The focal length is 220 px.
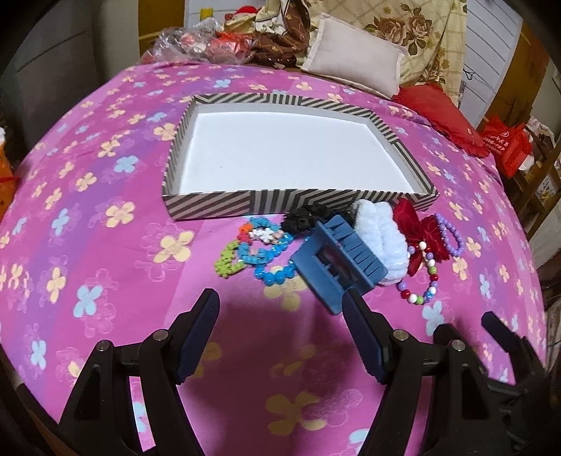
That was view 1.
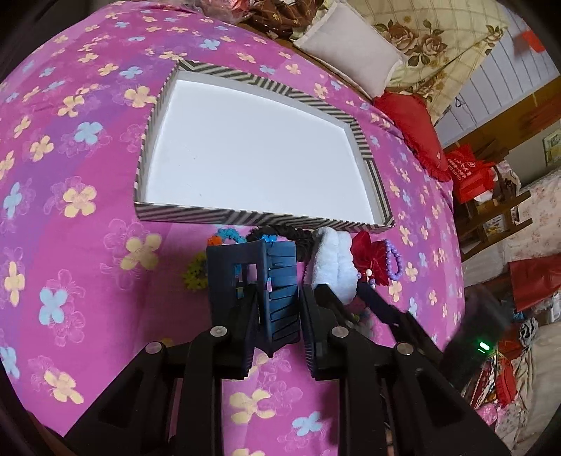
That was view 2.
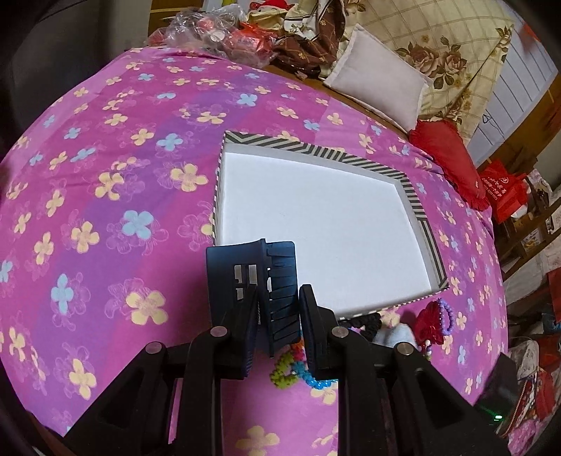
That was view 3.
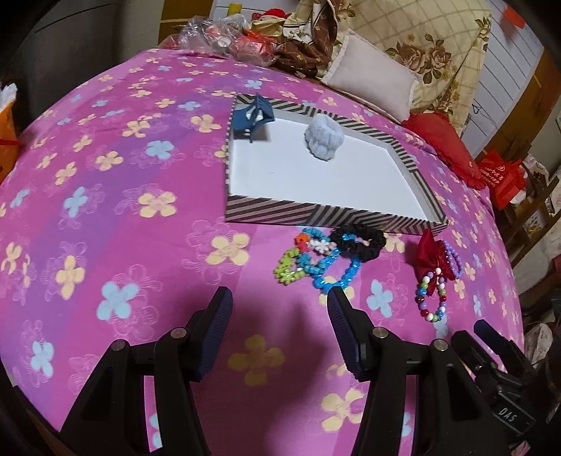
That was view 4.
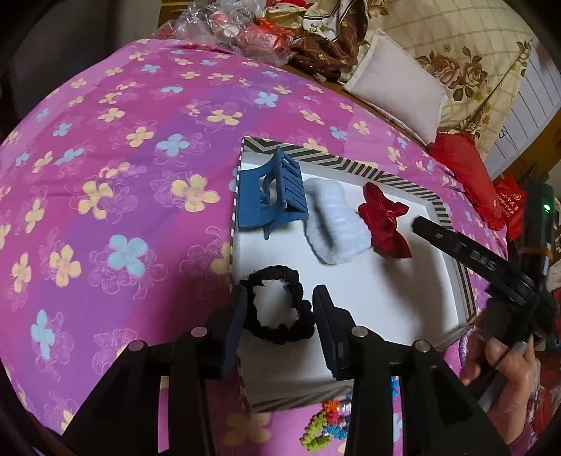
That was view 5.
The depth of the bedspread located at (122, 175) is 17.2 cm.
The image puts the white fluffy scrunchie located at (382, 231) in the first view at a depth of 17.6 cm.
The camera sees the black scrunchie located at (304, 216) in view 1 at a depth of 19.6 cm.
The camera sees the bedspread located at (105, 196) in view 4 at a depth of 17.1 cm.
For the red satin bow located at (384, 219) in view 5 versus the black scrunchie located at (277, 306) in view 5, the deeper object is the red satin bow.
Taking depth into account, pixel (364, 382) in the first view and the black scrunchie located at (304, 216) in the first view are 15.9 cm apart.
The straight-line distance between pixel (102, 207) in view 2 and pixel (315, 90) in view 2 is 45.1 cm.
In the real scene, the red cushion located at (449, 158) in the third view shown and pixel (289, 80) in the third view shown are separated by 58.9 cm, point to point.
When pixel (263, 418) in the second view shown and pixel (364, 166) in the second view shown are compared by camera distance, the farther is pixel (364, 166) in the second view shown.
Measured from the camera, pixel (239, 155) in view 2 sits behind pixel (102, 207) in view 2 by 8.9 cm.
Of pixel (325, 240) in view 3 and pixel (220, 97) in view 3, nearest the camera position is pixel (325, 240) in view 3.
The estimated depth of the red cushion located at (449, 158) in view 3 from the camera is 54.7 cm.
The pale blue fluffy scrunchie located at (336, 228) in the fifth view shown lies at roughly 17.3 cm from the camera.
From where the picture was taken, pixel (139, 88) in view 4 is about 30.7 cm away.
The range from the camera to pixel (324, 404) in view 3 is 16.8 cm.
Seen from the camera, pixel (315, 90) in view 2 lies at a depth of 39.2 cm.
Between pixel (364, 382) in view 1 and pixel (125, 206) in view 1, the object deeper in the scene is pixel (125, 206) in view 1.
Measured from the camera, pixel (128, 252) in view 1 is 16.9 cm away.
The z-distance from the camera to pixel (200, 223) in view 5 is 17.9 cm.
